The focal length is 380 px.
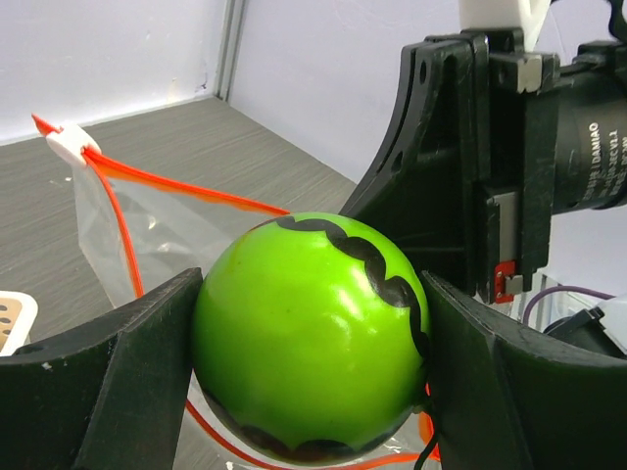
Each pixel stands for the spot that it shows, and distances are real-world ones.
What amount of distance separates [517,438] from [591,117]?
11.5 cm

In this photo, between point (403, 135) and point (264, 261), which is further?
point (403, 135)

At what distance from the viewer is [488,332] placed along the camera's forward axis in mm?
88

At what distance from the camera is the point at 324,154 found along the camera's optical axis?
0.822 meters

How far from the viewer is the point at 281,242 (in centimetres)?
11.1

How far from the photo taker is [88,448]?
0.243ft

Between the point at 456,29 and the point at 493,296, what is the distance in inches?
23.10

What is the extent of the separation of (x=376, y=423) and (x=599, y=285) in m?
0.740

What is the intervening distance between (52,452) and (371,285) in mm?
76

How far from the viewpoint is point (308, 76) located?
0.765 m

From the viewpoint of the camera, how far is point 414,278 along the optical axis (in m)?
0.119

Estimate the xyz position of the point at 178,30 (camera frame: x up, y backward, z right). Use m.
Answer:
(0.380, -0.702, -0.250)

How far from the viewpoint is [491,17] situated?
0.128 m

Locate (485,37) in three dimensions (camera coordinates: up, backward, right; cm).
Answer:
(6.2, -11.8, 5.3)

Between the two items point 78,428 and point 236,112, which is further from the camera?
point 236,112

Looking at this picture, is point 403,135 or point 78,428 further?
point 403,135

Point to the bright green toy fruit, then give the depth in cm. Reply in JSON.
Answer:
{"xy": [310, 333], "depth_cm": 9.7}

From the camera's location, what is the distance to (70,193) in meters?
0.497
